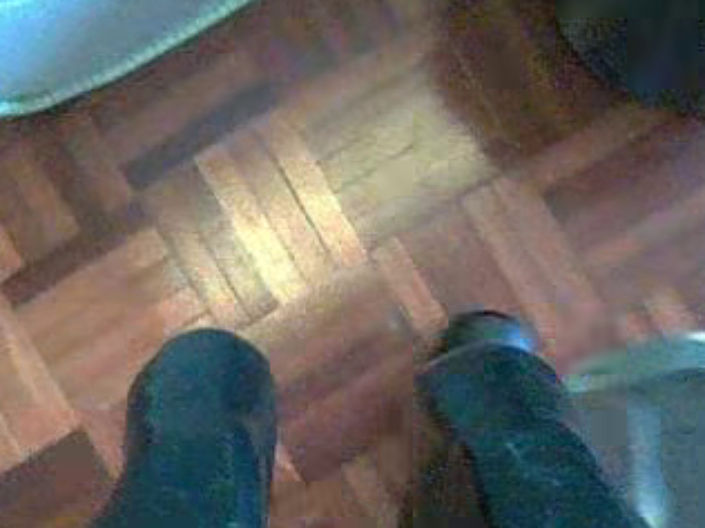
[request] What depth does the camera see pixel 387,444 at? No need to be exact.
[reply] 66 centimeters.
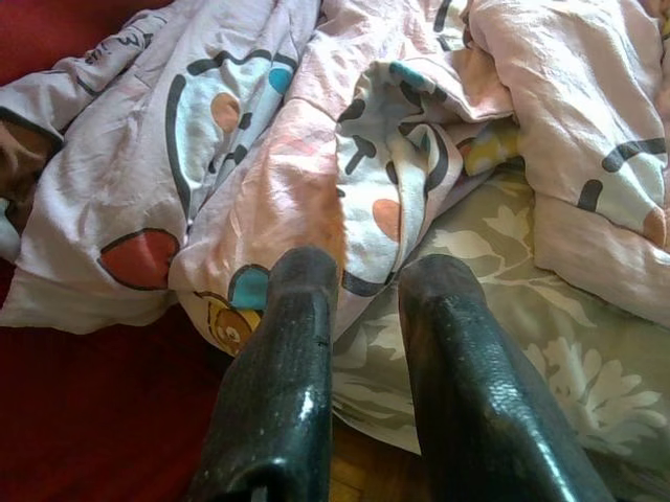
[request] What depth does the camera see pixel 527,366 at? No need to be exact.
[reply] 6 centimeters.
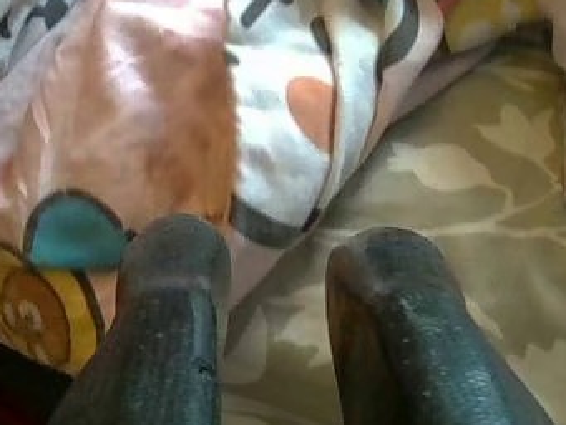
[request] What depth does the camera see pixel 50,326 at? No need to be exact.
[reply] 27 centimeters.
